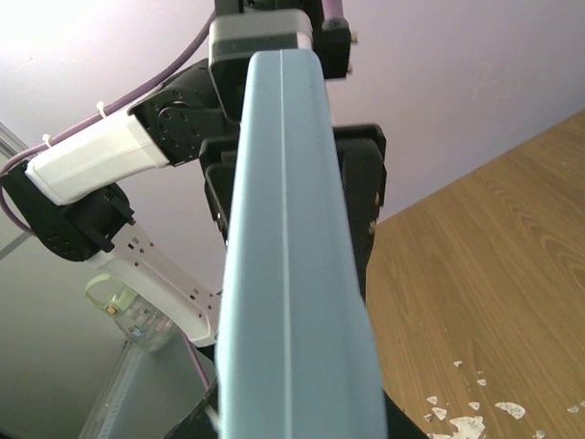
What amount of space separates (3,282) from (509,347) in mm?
1068

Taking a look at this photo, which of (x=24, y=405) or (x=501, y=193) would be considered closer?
(x=501, y=193)

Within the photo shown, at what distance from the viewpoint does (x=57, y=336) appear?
100.3 centimetres

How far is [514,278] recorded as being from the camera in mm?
483

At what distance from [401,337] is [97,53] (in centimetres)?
66.9

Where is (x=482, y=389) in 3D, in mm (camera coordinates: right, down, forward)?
(207, 185, 408)

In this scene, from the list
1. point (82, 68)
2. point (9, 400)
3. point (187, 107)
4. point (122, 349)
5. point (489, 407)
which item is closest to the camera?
point (187, 107)

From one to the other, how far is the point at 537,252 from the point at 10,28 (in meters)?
0.878

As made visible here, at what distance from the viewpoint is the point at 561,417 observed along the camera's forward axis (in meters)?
0.349

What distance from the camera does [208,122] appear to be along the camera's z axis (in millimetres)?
273

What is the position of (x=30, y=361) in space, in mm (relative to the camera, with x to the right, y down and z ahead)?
(-734, 397, 1048)

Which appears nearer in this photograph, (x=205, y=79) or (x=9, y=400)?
(x=205, y=79)

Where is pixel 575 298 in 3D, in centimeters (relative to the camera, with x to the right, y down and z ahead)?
(31.7, 8.9, 41.8)

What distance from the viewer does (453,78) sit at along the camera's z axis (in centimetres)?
66.5

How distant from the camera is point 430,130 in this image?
713 millimetres

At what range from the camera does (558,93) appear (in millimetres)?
673

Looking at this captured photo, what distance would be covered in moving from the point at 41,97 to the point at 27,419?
1059mm

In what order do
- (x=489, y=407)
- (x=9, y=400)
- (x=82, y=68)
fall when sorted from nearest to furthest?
1. (x=489, y=407)
2. (x=82, y=68)
3. (x=9, y=400)

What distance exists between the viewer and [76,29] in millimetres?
621

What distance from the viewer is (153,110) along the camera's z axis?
0.938ft

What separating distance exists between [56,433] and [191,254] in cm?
89.0

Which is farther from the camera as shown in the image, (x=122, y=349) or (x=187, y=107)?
(x=122, y=349)

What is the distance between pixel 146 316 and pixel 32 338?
1.274 feet
